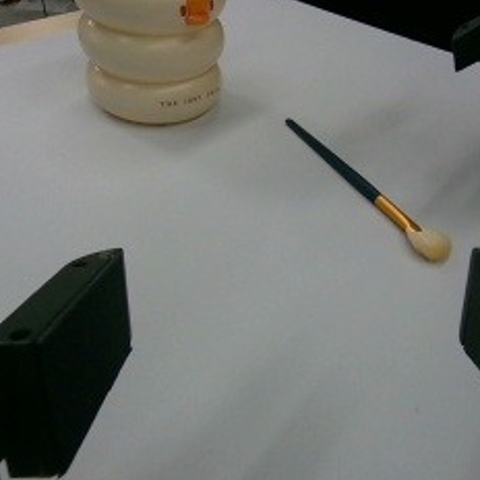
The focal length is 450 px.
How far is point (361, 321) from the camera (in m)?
0.224
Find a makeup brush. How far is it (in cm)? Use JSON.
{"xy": [429, 241], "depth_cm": 25.8}
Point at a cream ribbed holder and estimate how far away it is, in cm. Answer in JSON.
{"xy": [150, 34], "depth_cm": 28.3}
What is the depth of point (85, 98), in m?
0.356
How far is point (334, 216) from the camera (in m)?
0.281
